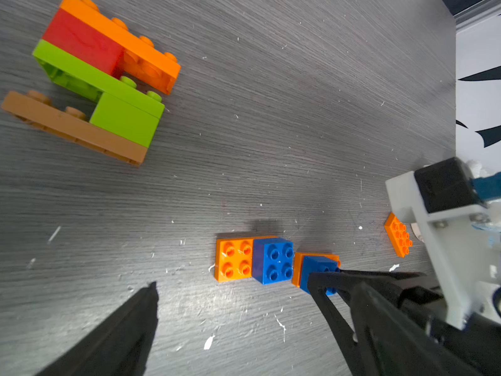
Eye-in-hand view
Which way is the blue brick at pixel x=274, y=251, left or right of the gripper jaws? right
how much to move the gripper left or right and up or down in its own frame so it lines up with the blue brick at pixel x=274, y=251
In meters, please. 0.020 right, then 0.040 down
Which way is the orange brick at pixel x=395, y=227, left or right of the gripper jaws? right
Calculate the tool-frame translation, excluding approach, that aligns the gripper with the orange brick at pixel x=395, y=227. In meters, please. 0.223 right, then 0.117 down
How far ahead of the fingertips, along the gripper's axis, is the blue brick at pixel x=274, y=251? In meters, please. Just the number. 0.070
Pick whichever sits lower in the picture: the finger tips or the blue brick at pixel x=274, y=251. the finger tips
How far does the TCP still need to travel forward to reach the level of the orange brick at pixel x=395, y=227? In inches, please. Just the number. 7.7
